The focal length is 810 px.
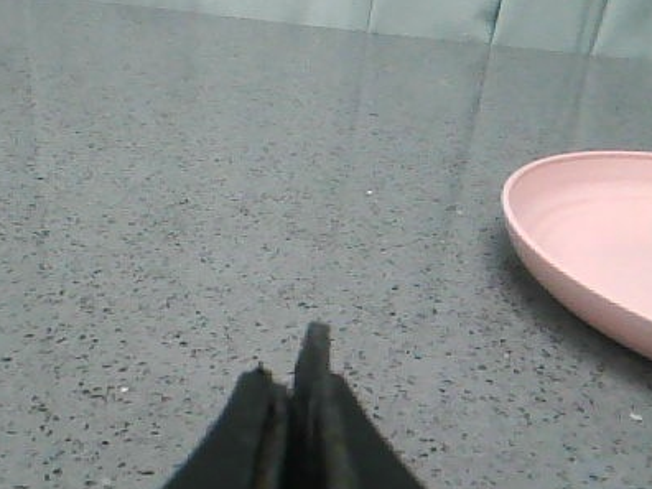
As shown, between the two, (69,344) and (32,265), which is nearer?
(69,344)

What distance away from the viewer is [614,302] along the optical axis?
269mm

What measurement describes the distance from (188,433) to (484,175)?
0.873 feet

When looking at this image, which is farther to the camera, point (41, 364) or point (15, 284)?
point (15, 284)

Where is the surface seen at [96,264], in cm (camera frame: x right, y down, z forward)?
(-8.7, 0.8, 30.5)

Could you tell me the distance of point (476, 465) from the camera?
228 millimetres

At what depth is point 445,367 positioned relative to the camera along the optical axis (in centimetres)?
26.9

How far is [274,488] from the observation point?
0.316 feet

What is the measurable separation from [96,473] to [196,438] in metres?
0.029

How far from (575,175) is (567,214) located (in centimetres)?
2.6

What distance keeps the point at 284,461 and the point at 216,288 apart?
0.643 feet

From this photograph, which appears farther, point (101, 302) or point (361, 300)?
point (361, 300)

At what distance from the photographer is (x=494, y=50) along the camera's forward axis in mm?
737

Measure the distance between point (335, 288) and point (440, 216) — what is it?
95mm

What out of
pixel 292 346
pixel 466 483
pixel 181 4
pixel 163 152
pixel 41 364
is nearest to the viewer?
pixel 466 483

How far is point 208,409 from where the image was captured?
236mm

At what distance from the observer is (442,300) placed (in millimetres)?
310

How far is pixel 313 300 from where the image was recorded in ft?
0.982

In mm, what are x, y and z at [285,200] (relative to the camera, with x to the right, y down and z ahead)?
(-19, -21, 381)

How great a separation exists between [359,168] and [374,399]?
0.199 meters

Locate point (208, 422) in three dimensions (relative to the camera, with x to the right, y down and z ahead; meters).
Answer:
(-0.034, 0.051, 0.231)

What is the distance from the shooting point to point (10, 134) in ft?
1.365

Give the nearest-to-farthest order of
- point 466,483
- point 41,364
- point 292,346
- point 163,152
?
point 466,483 → point 41,364 → point 292,346 → point 163,152
